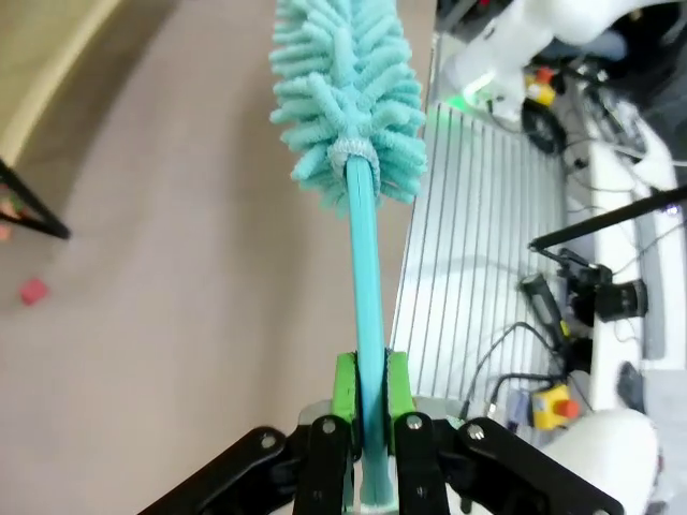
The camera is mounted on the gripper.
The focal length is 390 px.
<question>Tell me the distance from the viewpoint to the point at <443, 69>. In millimeters, please. Leave out the unit.</question>
<answer>798</answer>
<question>Report the depth value at the point at <114, 428>. In millimeters, please. Leave out the unit.</question>
<answer>329</answer>
<question>How much extra distance from the camera does the point at <214, 18> have compared with the point at <380, 350>? In millimeters, please. Leave out the unit.</question>
<answer>332</answer>
<question>The point at <461, 31> closer than 930 millimetres to the lens?</question>
<answer>no</answer>
